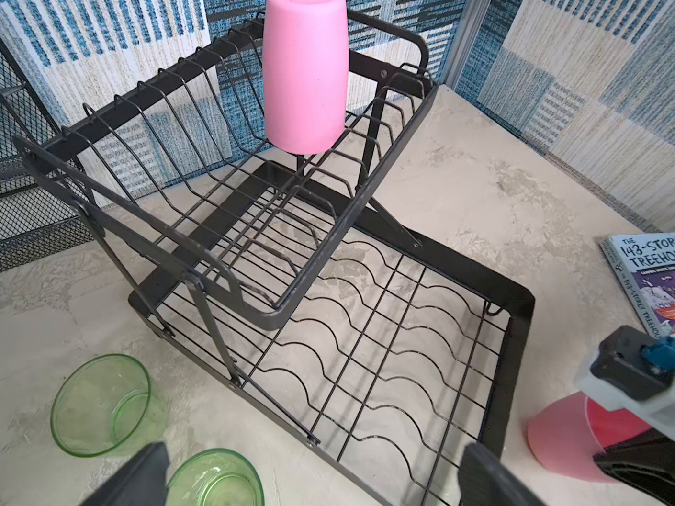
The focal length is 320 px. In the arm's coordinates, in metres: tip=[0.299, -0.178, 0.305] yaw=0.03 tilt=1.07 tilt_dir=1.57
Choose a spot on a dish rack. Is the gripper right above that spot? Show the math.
Dish rack: pixel (363, 331)
Where the gripper would land: (300, 498)
Gap right in the picture ≈ 0.076 m
Gap up in the picture ≈ 0.169 m
Picture right, in the arm's axes = (cos(yaw), sin(yaw)) = (cos(0.03), sin(0.03)) = (1.000, 0.030)
Picture up, in the arm's axes = (-sin(yaw), cos(yaw)) = (-0.030, 1.000)
Move = gap right × picture right + gap up × picture up = 0.076 × (1.000, 0.030) + 0.169 × (-0.030, 1.000) = (0.071, 0.171) m
Goal = tip + move = (0.299, -0.178) + (0.071, 0.171) = (0.370, -0.007) m
Distance to move = √(0.071² + 0.171²) = 0.185 m
Lined up (within 0.02 m)? 0.185 ≥ 0.02, so no
